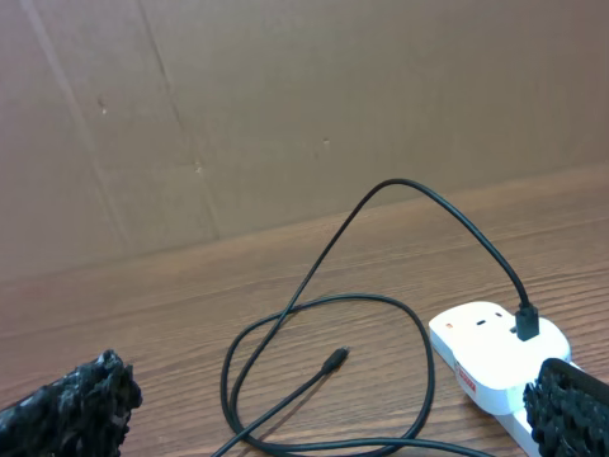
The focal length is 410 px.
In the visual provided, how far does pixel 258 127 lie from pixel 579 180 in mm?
455

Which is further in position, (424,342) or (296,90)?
(296,90)

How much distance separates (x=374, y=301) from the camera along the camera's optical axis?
417 mm

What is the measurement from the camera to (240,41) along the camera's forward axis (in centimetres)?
54.7

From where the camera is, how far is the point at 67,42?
0.558 m

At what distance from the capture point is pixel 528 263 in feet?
1.339

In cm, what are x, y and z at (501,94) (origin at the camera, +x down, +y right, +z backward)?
(-18.8, 27.8, -55.6)

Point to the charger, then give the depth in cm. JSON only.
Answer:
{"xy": [527, 323], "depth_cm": 24.2}

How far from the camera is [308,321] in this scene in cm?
41.4

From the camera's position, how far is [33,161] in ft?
2.049

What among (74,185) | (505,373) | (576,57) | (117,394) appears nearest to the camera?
(117,394)

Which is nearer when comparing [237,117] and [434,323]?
[434,323]

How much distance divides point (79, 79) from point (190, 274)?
0.993 ft

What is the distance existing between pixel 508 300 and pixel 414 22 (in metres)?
0.375

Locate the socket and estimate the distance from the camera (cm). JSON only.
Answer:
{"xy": [494, 349], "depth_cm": 25.2}

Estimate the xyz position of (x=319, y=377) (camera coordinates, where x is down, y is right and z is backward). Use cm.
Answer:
(12.3, 1.3, -33.9)

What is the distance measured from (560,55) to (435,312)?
0.419 m

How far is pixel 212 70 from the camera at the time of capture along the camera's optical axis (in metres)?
0.563

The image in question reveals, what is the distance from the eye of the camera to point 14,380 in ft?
1.488
